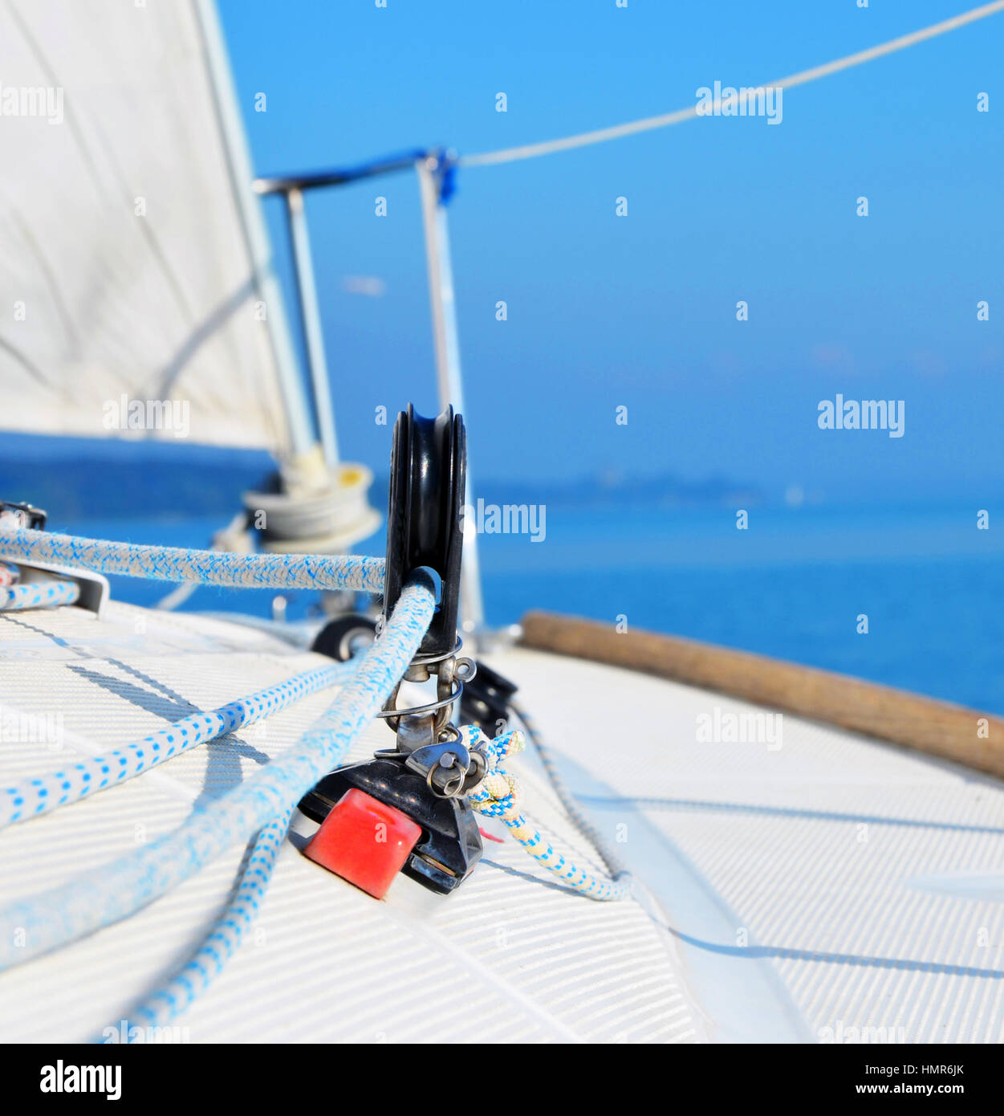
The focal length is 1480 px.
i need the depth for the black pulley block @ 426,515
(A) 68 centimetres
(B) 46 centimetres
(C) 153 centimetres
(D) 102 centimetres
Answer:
(B) 46 centimetres
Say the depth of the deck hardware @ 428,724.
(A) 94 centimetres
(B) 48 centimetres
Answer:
(B) 48 centimetres
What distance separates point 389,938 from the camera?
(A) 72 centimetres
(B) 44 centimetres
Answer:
(B) 44 centimetres
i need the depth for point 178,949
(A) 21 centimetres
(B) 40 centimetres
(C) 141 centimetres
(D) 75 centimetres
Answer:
(B) 40 centimetres
